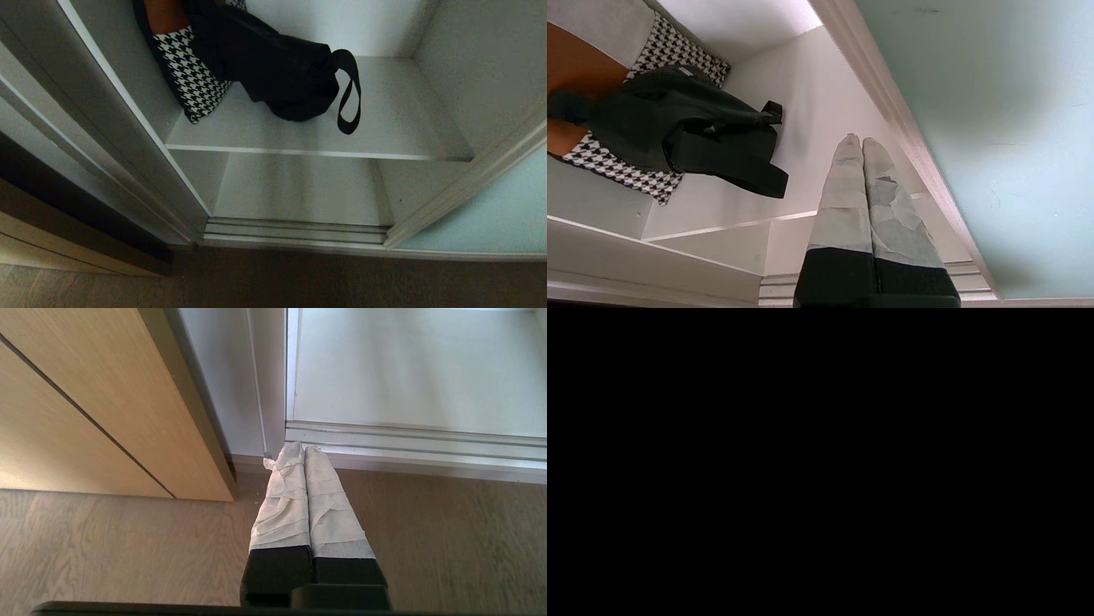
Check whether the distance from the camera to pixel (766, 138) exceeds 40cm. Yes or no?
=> Yes
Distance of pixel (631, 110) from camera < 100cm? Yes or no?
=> Yes
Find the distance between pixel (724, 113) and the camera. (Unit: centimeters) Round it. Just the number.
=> 50
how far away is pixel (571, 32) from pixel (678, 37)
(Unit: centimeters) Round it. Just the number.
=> 21
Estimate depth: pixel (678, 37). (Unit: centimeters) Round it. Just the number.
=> 74
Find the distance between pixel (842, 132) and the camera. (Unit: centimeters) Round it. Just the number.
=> 55
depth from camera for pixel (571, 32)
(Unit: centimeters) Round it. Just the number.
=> 57
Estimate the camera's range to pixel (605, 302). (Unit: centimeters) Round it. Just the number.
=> 65
